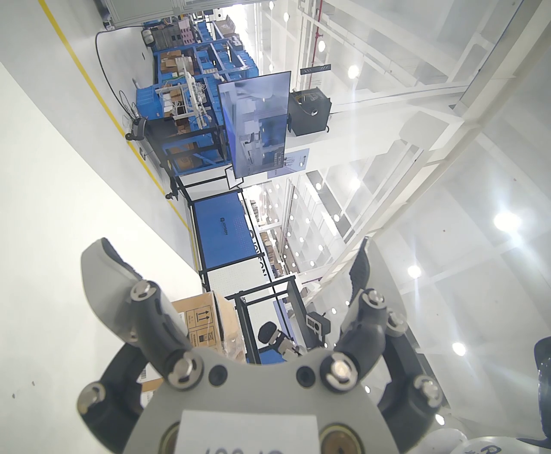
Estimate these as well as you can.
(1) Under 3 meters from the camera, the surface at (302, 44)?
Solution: no
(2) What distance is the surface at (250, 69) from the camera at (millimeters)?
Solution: 3912 millimeters
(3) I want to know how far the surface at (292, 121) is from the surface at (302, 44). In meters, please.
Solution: 2.826 meters
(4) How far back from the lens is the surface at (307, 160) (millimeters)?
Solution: 3899 millimeters
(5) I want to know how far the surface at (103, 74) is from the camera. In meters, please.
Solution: 1.804 meters
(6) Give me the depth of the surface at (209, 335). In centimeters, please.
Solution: 36.4 centimeters
